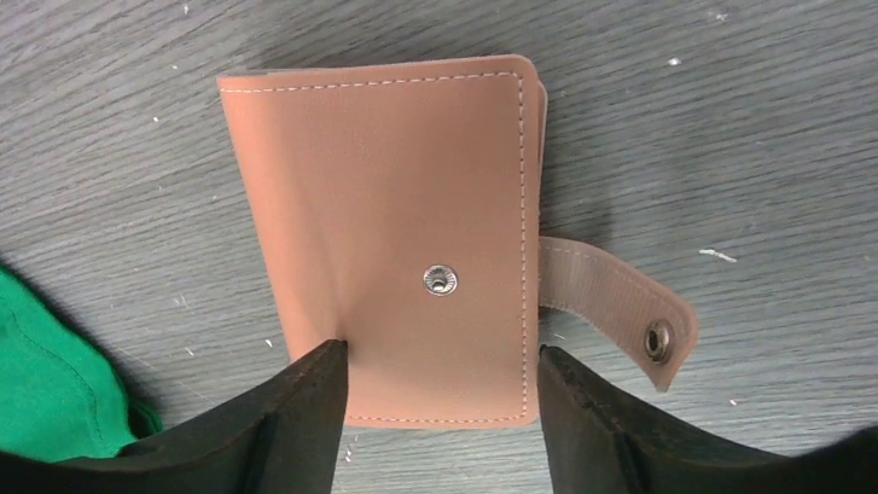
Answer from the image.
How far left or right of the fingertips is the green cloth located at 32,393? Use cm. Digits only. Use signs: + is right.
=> -16.4
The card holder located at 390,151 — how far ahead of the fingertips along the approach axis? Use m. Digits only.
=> 0.016
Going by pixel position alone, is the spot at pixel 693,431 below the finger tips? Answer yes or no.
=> Yes.
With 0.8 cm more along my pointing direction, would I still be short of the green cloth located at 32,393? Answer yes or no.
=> Yes.
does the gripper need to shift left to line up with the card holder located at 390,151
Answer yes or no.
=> Yes.
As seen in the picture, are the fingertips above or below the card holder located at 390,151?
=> Below.
